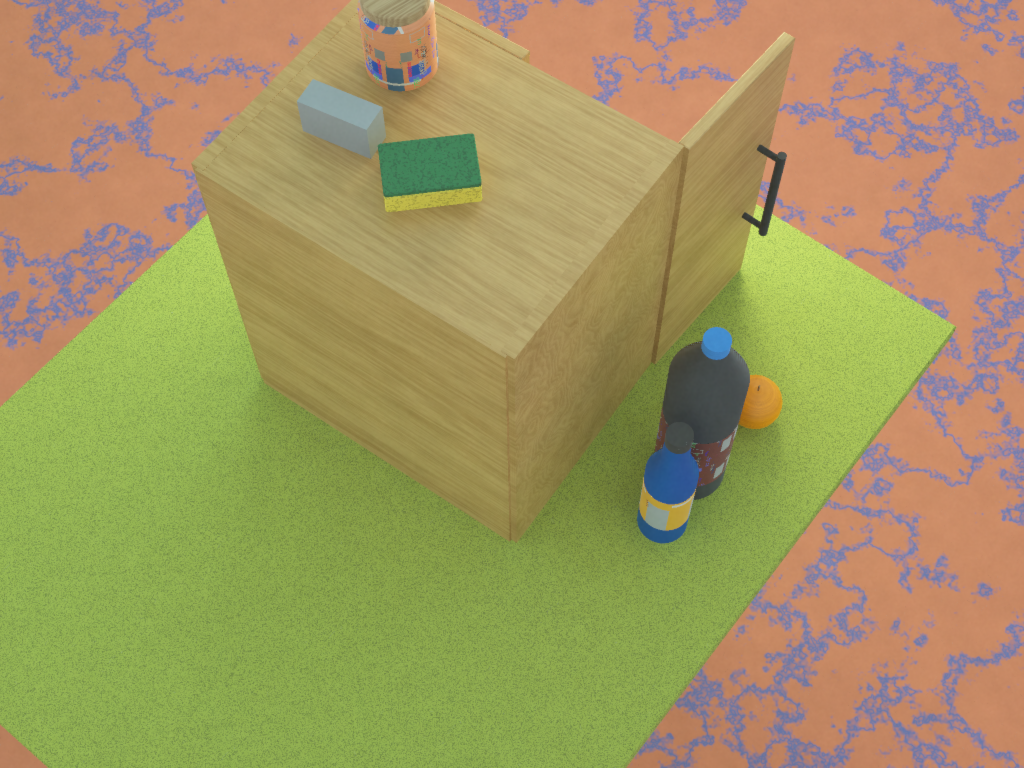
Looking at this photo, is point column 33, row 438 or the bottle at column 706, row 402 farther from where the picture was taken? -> Point column 33, row 438.
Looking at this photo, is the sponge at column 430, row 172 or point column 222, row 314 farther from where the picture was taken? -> Point column 222, row 314.
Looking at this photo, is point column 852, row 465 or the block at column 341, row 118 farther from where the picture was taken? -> Point column 852, row 465.
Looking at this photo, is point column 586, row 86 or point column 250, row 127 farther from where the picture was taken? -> Point column 586, row 86.
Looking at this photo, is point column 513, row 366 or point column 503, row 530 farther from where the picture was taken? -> Point column 503, row 530.
